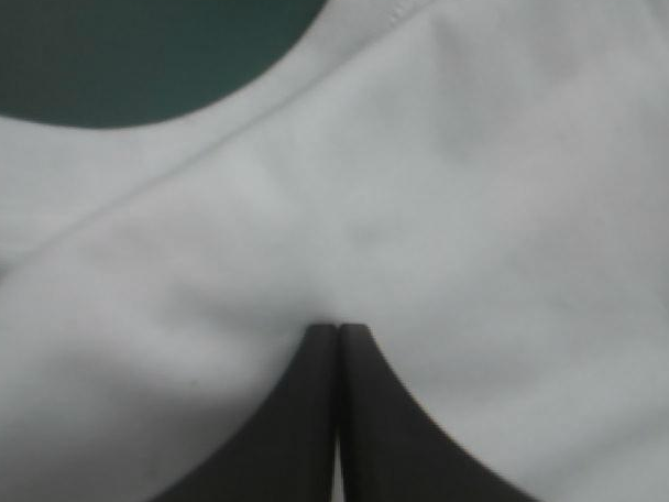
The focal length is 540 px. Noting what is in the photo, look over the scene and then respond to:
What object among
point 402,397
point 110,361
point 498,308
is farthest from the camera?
point 498,308

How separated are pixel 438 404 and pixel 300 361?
55 millimetres

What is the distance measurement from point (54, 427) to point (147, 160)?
59 mm

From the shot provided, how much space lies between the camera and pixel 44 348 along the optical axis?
0.111 meters

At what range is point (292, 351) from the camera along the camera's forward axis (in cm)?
12.8

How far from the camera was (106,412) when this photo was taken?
0.377ft

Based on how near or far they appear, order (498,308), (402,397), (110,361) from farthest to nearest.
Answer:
(498,308), (110,361), (402,397)

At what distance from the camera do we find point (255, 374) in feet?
0.407

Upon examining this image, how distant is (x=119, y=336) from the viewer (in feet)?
0.378

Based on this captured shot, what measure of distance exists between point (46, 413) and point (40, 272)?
28 mm

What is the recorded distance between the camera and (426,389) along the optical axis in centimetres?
13.8

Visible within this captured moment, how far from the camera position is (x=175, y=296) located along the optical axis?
0.392ft

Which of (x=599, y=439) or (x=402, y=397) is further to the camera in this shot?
(x=599, y=439)

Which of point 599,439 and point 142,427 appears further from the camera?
point 599,439

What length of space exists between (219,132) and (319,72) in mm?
32

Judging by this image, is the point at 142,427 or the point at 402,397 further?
the point at 142,427

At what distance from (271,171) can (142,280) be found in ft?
0.124

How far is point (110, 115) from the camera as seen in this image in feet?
0.414

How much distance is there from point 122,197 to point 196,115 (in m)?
0.027

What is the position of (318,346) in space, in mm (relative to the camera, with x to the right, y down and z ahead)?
(-3, 18, 105)

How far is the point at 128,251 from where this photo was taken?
4.65 inches

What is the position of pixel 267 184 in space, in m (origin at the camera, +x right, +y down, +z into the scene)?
(-0.016, -0.016, 0.127)

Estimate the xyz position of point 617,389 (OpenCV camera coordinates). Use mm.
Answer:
(78, 38, 154)
